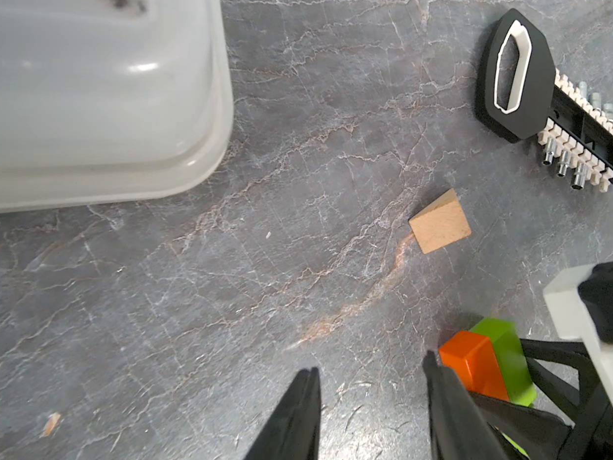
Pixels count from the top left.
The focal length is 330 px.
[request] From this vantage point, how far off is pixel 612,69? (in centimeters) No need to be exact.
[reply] 39 centimeters
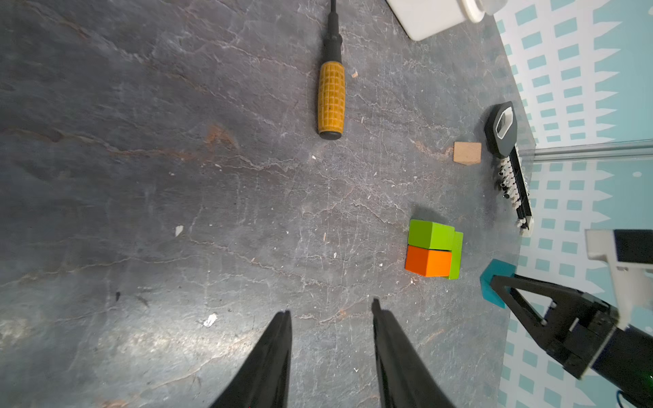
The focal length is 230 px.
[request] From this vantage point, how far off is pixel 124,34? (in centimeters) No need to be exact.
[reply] 12 centimeters
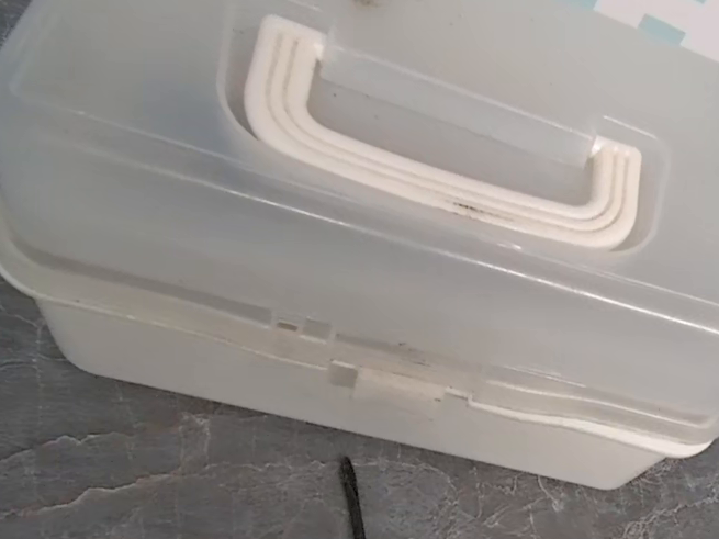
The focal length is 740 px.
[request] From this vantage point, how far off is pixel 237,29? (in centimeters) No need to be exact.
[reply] 26 centimeters
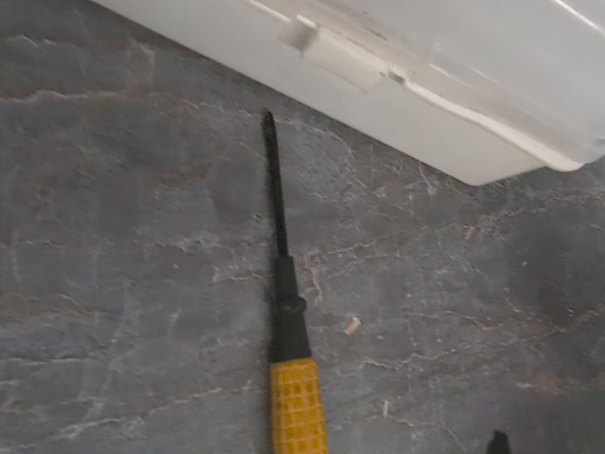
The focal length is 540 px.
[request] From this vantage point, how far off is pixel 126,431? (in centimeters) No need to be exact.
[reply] 22 centimeters
